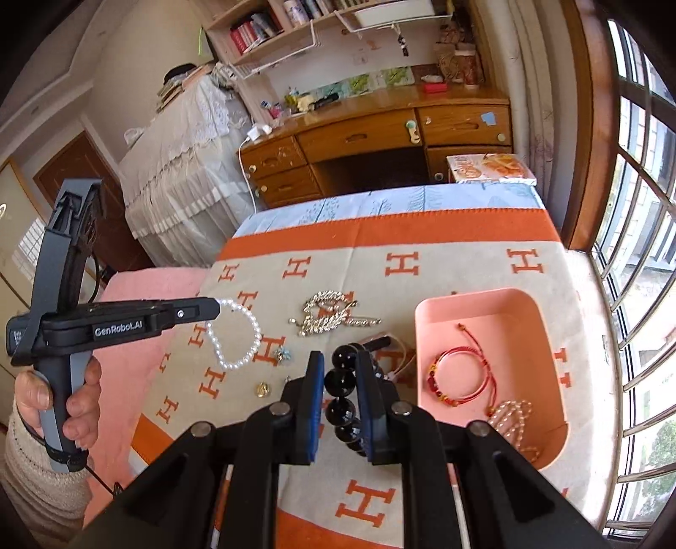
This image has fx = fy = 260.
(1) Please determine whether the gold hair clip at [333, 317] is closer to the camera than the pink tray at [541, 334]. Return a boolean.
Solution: False
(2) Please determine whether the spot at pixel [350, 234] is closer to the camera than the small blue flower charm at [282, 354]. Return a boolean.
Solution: False
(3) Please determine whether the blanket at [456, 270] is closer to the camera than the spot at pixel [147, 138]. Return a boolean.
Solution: True
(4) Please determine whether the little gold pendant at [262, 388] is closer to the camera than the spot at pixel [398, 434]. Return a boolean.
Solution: False
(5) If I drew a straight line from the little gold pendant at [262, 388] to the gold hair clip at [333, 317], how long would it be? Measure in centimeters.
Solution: 13.0 centimeters
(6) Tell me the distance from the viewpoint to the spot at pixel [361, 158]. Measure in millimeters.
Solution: 978 millimeters
